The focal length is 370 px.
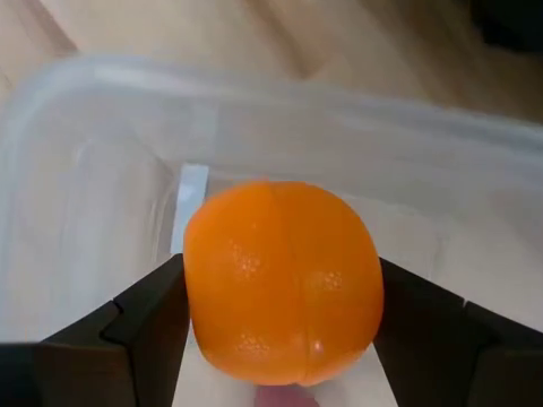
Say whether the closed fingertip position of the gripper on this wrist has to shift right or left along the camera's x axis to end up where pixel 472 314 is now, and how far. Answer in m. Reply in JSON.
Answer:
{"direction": "right", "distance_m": 0.034}

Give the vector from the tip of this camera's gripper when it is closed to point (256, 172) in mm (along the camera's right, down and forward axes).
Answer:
(-11, -33, 60)

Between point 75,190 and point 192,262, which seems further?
point 75,190

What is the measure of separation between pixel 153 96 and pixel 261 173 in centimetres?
6.1

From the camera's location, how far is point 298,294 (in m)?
0.074

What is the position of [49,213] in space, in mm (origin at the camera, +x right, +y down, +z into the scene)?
(-105, 4, 166)

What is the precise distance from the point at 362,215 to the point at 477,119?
7.0 centimetres

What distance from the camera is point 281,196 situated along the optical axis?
0.273ft

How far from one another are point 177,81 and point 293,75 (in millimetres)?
54

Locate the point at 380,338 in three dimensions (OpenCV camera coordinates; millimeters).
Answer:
(27, 34, 93)

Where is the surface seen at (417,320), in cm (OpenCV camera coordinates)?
(3.1, 2.5, 7.9)

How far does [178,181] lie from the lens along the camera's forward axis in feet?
0.553

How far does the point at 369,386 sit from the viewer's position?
18.0 centimetres

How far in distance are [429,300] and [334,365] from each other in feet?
0.080

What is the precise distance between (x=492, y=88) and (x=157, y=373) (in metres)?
0.185

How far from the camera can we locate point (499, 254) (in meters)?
0.179

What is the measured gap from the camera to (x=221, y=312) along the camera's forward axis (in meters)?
0.076

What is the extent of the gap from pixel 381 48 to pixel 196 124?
93 mm

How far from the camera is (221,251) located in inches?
3.03

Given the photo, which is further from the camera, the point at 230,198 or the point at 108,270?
the point at 108,270

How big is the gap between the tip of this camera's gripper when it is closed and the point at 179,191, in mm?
79

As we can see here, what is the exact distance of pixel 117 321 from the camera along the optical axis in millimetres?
63

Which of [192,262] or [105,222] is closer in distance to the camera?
[192,262]

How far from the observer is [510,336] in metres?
0.064

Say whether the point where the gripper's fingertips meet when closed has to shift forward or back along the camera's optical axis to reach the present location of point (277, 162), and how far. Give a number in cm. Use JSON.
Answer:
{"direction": "forward", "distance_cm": 6.1}
